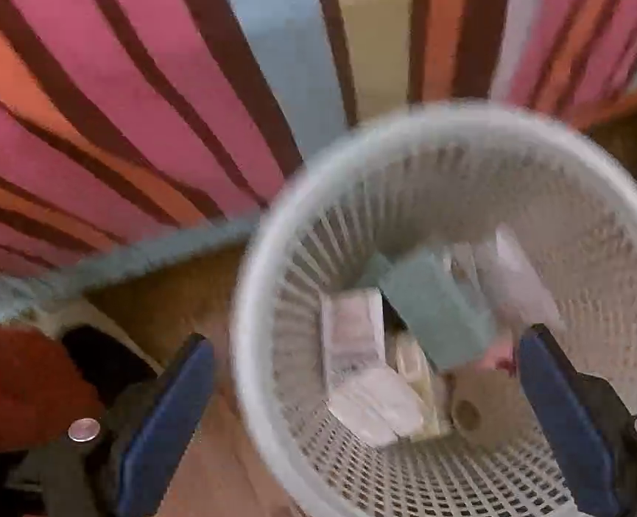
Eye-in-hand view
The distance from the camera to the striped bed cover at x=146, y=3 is 0.130 metres.
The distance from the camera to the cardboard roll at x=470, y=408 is 0.326 metres.
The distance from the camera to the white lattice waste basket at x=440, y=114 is 0.232 metres.
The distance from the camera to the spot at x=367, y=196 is 0.273 metres.
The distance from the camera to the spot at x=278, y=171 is 0.264 metres.
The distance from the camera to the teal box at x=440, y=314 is 0.305 metres.
